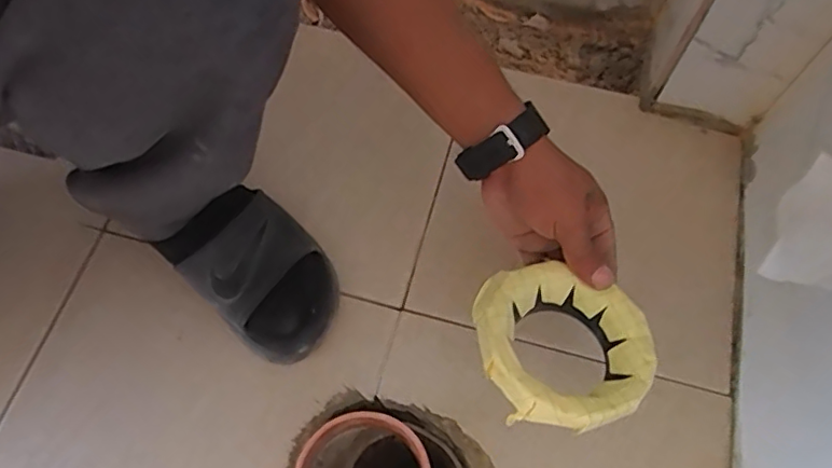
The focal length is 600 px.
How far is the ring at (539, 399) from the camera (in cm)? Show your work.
Edges: (478, 346), (655, 347)
Physical size ≈ 12.5 cm
Apparent size = √((655 - 478)² + (347 - 346)²) = 177 px
Depth = focal length · physical size / apparent size = 600 · 12.5 / 177 = 42.4 cm
